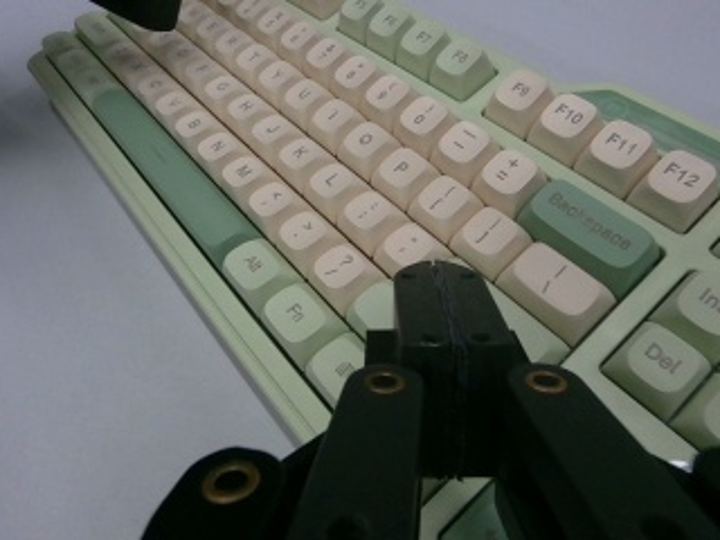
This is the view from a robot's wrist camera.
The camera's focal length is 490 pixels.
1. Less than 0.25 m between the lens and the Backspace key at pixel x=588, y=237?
yes
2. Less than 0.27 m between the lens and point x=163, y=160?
yes
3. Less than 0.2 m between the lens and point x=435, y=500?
yes
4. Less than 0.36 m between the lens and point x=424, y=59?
yes
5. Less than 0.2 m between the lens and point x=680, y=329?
yes
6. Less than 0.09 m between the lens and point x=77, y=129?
no
